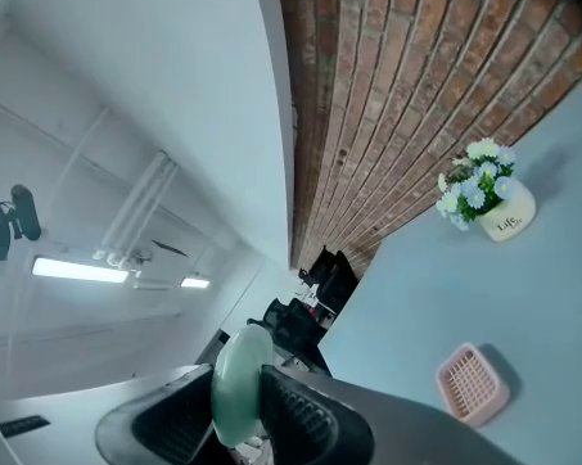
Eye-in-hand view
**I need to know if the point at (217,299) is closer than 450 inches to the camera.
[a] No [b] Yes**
[b] Yes

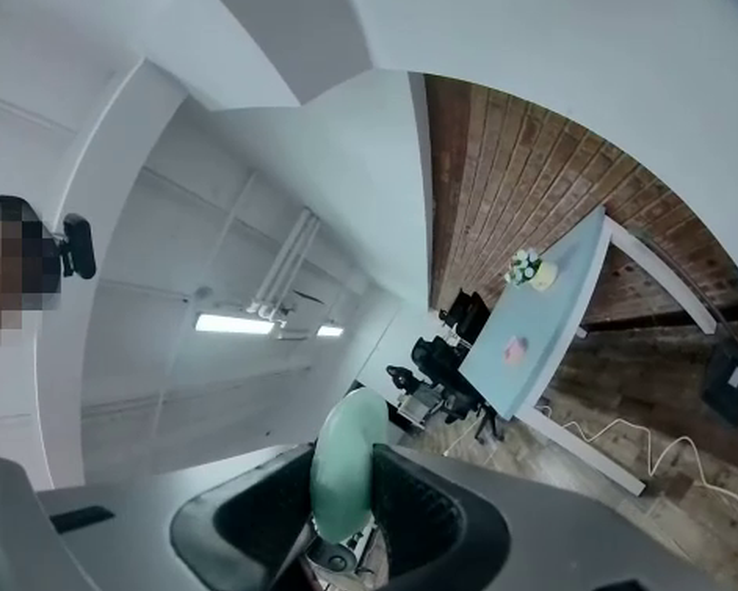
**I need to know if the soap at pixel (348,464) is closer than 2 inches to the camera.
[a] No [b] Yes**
[a] No

